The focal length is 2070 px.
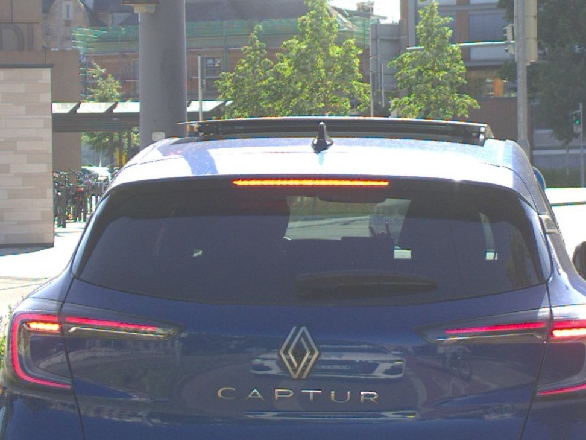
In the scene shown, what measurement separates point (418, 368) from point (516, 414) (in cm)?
27

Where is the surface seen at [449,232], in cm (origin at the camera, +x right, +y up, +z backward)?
(40, -3, -523)

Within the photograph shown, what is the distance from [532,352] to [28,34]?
217 feet

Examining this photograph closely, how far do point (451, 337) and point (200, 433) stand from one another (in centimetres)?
65

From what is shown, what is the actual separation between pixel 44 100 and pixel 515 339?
28027 millimetres

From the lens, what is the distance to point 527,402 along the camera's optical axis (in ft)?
16.1

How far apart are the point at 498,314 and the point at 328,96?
189 feet

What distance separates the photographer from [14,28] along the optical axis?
70.3 meters

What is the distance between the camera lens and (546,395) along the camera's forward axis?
16.5 feet

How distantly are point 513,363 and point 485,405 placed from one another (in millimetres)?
134

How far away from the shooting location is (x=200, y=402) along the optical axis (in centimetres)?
502

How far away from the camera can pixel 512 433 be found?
4.93 metres

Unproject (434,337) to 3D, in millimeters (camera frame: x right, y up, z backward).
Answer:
(339, -278, -4944)

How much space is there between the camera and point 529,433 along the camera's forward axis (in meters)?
4.96

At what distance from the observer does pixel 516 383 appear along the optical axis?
4.97 metres

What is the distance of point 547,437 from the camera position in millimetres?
4982

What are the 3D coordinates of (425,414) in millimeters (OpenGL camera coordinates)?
(316, -459, -4935)

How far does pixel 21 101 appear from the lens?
32529mm
